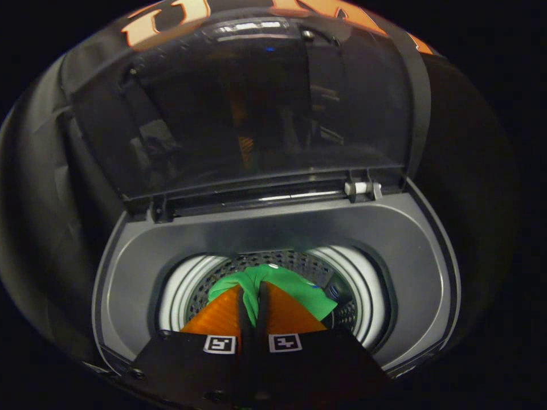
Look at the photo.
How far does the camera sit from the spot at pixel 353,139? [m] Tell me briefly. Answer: I'd estimate 0.193 metres.
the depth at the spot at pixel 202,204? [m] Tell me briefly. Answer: That's 0.222 metres.
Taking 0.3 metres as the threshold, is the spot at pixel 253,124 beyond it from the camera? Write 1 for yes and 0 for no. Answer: 0
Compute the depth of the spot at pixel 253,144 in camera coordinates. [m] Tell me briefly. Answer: 0.196 metres or so.
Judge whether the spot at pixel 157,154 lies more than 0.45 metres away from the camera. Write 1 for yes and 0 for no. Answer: 0
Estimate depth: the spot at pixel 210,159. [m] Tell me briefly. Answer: Roughly 0.202 metres.
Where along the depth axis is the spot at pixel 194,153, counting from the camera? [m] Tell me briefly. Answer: Its depth is about 0.195 metres.
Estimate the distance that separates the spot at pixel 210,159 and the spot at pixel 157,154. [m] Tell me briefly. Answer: Straight line: 0.072 metres.
